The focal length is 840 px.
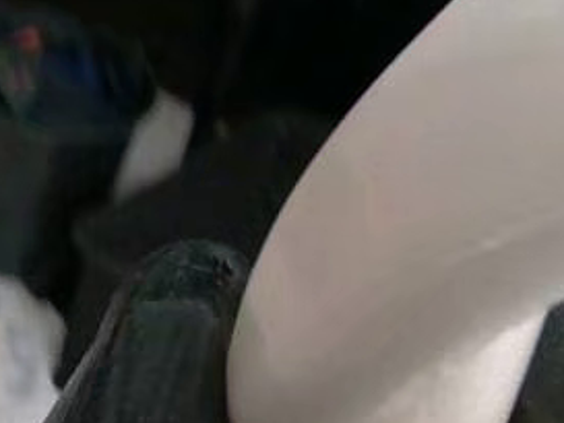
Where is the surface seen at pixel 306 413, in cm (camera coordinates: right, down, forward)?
(0.2, 1.4, 5.9)

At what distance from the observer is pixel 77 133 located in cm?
93.3

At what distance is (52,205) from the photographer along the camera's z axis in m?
1.001

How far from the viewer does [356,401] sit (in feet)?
0.190

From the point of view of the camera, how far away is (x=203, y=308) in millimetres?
70

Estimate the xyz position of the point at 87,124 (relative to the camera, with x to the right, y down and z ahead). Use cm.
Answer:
(-22.7, -10.1, 96.3)

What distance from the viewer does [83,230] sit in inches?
33.54

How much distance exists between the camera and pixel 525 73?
7.3cm

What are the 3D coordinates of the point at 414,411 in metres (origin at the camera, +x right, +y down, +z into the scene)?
(0.009, 0.014, 0.058)

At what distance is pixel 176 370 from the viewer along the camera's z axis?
6.3 centimetres

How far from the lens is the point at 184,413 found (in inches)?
2.35

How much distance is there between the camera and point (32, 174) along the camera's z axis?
3.131 ft
